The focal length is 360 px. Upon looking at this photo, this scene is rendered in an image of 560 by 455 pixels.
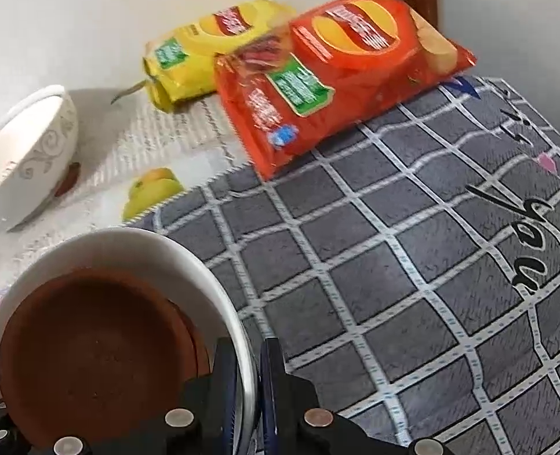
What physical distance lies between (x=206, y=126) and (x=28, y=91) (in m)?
0.27

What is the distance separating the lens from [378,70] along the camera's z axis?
22.7 centimetres

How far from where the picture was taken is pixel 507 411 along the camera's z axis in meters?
0.13

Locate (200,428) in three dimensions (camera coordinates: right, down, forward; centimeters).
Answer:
(-1.7, 4.6, 7.0)

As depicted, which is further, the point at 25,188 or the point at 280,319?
the point at 25,188

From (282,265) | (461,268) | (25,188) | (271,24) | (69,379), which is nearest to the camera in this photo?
(69,379)

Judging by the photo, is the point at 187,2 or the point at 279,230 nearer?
the point at 279,230

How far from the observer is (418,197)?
209 mm

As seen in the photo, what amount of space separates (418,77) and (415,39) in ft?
0.10

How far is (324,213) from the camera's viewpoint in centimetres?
22.1

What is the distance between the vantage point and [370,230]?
0.20 m

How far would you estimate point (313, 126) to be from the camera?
0.23m

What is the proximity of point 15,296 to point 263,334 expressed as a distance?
125 mm

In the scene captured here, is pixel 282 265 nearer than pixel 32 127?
Yes

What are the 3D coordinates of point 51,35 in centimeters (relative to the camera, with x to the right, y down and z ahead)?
(-26.2, -23.8, 31.5)

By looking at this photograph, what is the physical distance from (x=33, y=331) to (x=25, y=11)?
15.50 inches

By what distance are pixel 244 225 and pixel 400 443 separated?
157 millimetres

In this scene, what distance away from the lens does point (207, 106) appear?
0.33 metres

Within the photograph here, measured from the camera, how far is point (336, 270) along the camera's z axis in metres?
0.19

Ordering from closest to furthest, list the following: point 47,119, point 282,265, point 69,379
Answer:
point 69,379
point 282,265
point 47,119

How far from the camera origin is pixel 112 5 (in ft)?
1.07

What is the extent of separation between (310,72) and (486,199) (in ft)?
0.46

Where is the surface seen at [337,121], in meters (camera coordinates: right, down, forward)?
(0.039, -0.071, 0.229)
